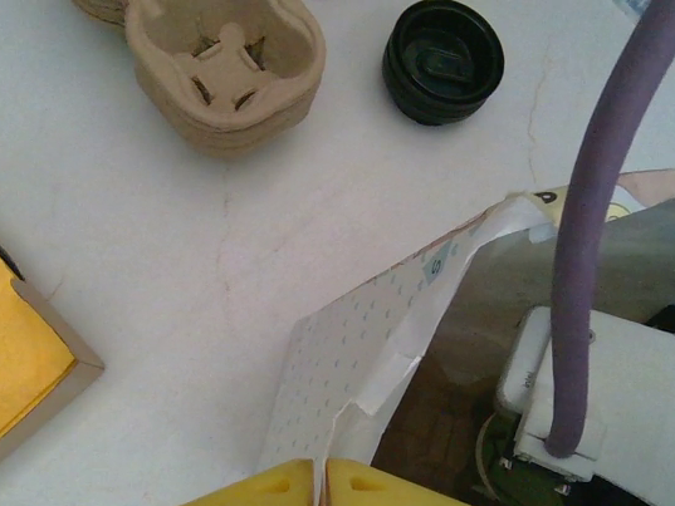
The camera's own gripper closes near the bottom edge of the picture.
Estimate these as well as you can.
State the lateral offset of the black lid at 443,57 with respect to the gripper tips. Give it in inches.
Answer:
3.9 inches right.
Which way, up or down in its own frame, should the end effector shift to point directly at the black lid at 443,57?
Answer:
Up.
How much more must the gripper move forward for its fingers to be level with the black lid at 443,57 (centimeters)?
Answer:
36.3 centimeters.
